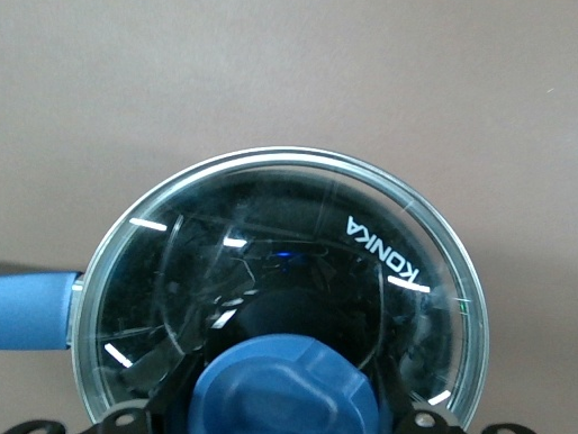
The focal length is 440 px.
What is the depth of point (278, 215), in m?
0.184
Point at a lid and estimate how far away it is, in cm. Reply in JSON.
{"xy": [270, 240], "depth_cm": 18.2}
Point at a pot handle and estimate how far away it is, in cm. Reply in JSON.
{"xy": [10, 312], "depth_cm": 19.5}
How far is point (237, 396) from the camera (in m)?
0.132
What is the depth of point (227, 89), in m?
0.269
